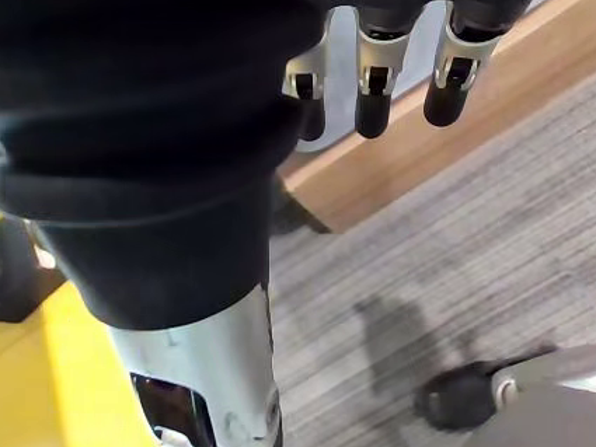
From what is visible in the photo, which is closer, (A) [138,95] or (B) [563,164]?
(A) [138,95]

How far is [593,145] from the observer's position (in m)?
0.563

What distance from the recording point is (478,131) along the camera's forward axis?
1.909ft

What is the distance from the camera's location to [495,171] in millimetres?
604

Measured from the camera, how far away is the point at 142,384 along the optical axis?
0.071 meters

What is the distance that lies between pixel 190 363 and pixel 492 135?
643 millimetres

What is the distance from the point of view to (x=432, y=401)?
540 millimetres

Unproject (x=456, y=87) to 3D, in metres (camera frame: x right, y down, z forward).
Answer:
(0.057, -0.049, 0.153)

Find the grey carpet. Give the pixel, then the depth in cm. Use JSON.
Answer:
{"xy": [571, 198], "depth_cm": 55.8}

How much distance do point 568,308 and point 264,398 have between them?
571mm

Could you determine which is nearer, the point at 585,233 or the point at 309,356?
the point at 585,233

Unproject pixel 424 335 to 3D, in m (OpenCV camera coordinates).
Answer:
(0.175, 0.155, 0.584)

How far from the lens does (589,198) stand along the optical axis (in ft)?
1.804

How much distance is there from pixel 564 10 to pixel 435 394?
18.33 inches

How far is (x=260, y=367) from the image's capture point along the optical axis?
0.079m

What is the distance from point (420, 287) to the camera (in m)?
0.602

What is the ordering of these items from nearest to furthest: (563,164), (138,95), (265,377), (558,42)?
(138,95) → (265,377) → (558,42) → (563,164)

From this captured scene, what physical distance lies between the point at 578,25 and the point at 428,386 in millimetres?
469
